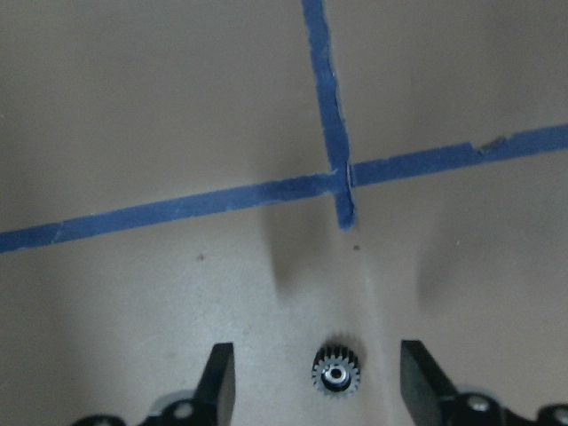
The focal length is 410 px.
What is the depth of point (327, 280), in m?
0.188
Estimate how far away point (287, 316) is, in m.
0.193
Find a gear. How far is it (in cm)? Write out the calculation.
Location: (335, 372)
Edge pixels: (335, 345), (335, 397)
Span in pixels = 397 − 345 = 52 px
True span ≈ 2.4 cm
Depth = focal length × true span / span in pixels = 410 × 2.4 / 52 = 18.9 cm
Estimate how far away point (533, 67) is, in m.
0.166
